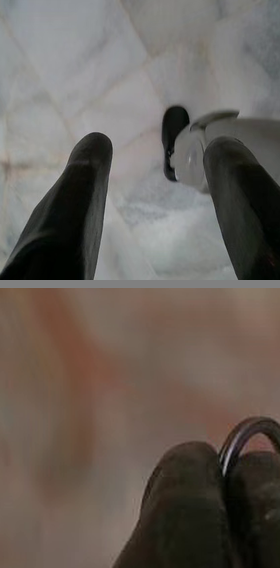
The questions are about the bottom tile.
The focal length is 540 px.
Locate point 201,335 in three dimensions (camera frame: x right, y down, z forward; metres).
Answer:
(0.022, -0.034, 0.196)

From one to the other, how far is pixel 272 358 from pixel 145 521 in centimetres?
15.3

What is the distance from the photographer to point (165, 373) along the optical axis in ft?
0.70

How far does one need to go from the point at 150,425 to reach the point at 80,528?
11.5 cm

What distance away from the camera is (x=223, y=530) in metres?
0.07

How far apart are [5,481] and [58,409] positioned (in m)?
0.07

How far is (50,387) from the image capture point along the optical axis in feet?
0.71

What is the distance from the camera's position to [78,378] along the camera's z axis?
0.700 ft

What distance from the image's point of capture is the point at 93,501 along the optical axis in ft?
0.98

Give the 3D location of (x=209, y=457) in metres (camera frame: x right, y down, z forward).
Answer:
(0.011, 0.005, 0.088)

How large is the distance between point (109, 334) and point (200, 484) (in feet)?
0.42

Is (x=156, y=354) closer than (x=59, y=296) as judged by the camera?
No

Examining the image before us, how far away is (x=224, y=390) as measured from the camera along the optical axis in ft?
0.73

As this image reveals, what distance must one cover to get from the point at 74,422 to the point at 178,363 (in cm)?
5.7

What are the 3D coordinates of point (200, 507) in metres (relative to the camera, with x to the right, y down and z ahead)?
(0.008, 0.010, 0.069)

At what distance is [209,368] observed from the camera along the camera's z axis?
0.21m

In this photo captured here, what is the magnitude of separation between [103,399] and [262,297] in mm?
78

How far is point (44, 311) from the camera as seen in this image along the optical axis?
185 millimetres

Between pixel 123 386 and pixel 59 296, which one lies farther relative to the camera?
pixel 123 386

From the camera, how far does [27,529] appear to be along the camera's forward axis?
32.5 centimetres
